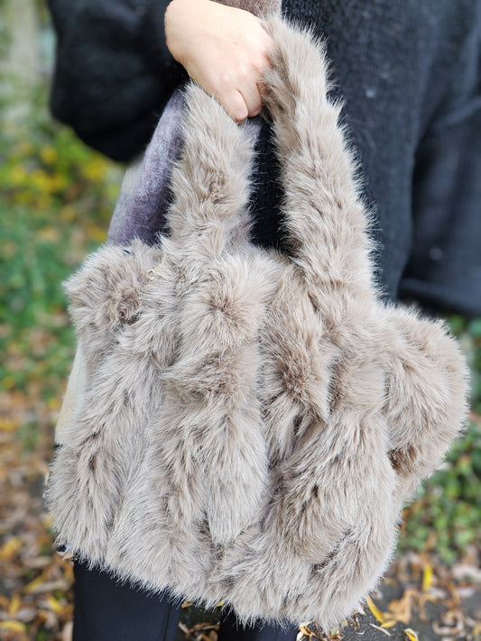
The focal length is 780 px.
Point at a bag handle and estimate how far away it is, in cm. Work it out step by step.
Position in the image: (303, 177)
Opposite edges: (265, 20), (336, 323)
Size in the image = √((336 − 265)² + (323 − 20)²) = 311 px
Real size ≈ 25.7 cm
Distance from the camera = focal length × real size / size in the image = 780 × 25.7 / 311 = 64.5 cm
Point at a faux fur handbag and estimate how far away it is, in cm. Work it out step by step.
Position in the image: (254, 379)
Opposite edges: (240, 618), (285, 22)
Size in the image = √((285 − 240)² + (618 − 22)²) = 598 px
Real size ≈ 48.8 cm
Distance from the camera = focal length × real size / size in the image = 780 × 48.8 / 598 = 63.7 cm
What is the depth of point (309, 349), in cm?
61.9
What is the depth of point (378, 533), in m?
0.632
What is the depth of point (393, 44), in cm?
77.8
